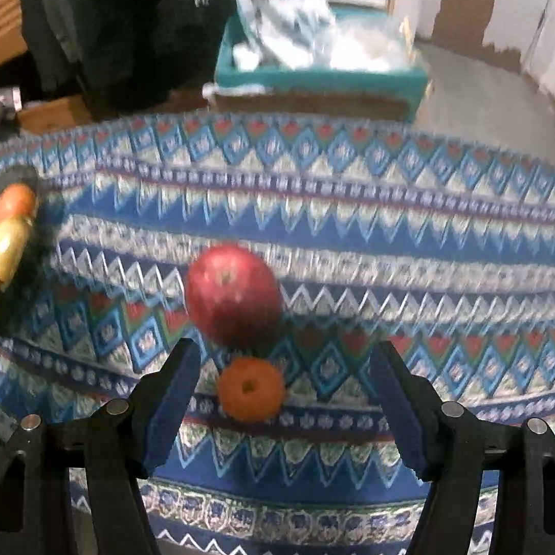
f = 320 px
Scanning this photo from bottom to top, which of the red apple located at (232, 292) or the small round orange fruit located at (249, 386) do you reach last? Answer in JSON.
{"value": "the red apple"}
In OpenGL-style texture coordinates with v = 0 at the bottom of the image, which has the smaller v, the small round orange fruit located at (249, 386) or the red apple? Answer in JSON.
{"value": "the small round orange fruit"}
